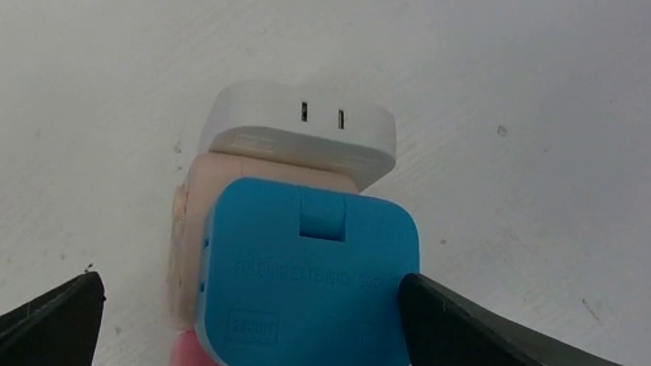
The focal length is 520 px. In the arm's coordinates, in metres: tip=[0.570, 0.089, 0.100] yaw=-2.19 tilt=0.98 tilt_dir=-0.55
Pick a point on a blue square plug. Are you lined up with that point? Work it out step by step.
Blue square plug: at (309, 284)
Where the gripper would land, going straight down: (249, 287)
Gap right in the image ≈ 0.017 m
Gap up in the image ≈ 0.002 m
Image right, in the arm's axes = (cos(yaw), sin(yaw)) = (cos(-2.19), sin(-2.19)) = (-0.580, -0.814)
Image up, in the arm's axes = (-sin(yaw), cos(yaw)) = (0.814, -0.580)
Move = gap right * image right + gap up * image up = 0.017 * (-0.580, -0.814) + 0.002 * (0.814, -0.580) = (-0.008, -0.015) m
Target = tip + move = (0.570, 0.089) + (-0.008, -0.015) = (0.562, 0.074) m
Length of the move = sqrt((-0.008)^2 + (-0.015)^2) = 0.017 m
Lined up (within 0.02 m)? 0.017 < 0.02, so yes
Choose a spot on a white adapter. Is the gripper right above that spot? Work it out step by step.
White adapter: at (303, 126)
Where the gripper would land, going straight down: (249, 287)
Gap right in the image ≈ 0.015 m
Gap up in the image ≈ 0.048 m
Image right, in the arm's axes = (cos(yaw), sin(yaw)) = (cos(-2.19), sin(-2.19)) = (-0.580, -0.814)
Image up, in the arm's axes = (-sin(yaw), cos(yaw)) = (0.814, -0.580)
Move = gap right * image right + gap up * image up = 0.015 * (-0.580, -0.814) + 0.048 * (0.814, -0.580) = (0.030, -0.040) m
Target = tip + move = (0.570, 0.089) + (0.030, -0.040) = (0.600, 0.049) m
Length of the move = sqrt(0.030^2 + (-0.040)^2) = 0.050 m
Lined up (within 0.02 m)? 0.050 >= 0.02, so no
